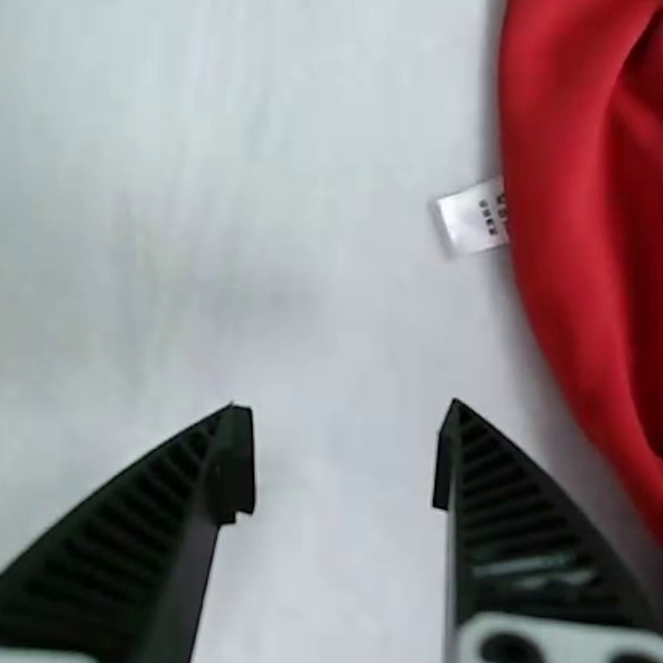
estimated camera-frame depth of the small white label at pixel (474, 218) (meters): 0.178
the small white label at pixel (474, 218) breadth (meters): 0.017
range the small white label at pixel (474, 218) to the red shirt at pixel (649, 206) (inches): 1.6
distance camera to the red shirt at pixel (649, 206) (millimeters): 175
